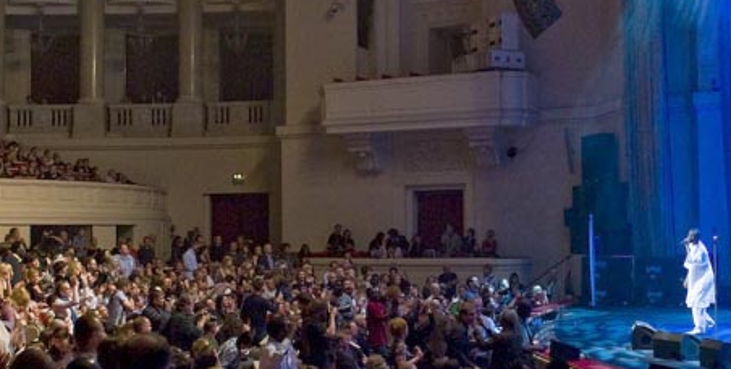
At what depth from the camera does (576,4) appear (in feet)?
74.7

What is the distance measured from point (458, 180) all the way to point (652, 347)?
11.9 m

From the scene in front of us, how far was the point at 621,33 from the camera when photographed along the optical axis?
70.9 feet

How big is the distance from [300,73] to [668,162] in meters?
9.02

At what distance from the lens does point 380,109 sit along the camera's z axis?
2349 cm

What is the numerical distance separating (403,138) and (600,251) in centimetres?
561

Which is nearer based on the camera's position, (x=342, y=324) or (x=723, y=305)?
(x=342, y=324)

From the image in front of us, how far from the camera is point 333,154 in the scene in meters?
24.9

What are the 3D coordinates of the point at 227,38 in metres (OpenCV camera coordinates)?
(-3.56, -3.75, 27.85)

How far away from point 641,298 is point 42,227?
40.8 ft

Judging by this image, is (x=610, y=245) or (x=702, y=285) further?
(x=610, y=245)

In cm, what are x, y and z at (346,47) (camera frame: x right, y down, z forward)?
(-42, -312, 2473)

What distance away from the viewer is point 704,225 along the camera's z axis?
19.9 meters

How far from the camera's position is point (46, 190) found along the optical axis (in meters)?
22.2

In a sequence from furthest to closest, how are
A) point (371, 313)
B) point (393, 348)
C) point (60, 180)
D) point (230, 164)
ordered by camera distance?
point (230, 164), point (60, 180), point (371, 313), point (393, 348)

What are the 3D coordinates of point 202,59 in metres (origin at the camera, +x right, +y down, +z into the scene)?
(-4.13, -3.17, 27.48)

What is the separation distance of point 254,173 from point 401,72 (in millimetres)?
4540

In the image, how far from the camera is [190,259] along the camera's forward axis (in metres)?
21.1

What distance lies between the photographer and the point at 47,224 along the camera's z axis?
2231 centimetres

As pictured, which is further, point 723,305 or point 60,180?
point 60,180

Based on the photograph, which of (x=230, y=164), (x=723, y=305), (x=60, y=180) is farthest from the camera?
(x=230, y=164)

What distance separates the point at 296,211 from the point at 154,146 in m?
4.16

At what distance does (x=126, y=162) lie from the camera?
26583 mm
